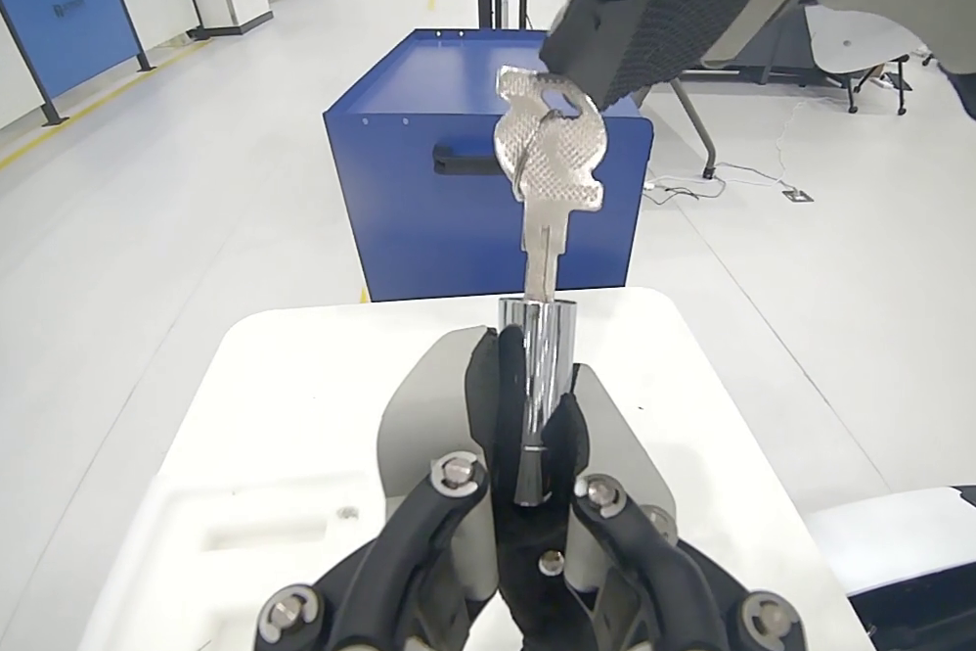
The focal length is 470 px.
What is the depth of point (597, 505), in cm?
8.3
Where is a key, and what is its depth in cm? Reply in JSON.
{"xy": [551, 152], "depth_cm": 10.4}
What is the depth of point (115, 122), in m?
2.99
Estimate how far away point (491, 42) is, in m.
0.97
